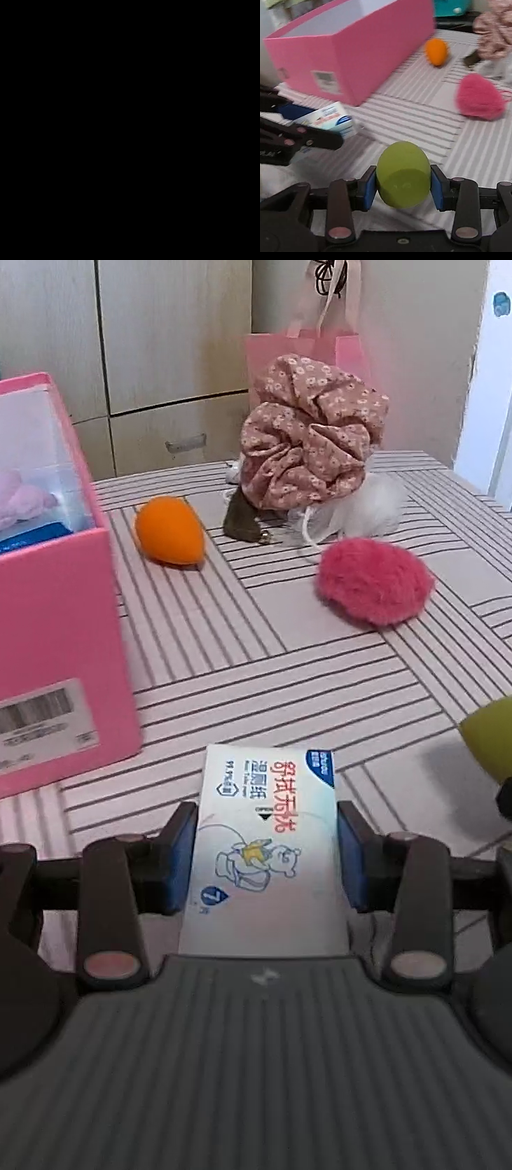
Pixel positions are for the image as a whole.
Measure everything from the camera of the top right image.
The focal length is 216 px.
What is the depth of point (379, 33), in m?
0.29
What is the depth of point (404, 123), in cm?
26.0
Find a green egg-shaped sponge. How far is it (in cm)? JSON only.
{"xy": [402, 177], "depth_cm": 12.2}
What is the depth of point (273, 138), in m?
0.13
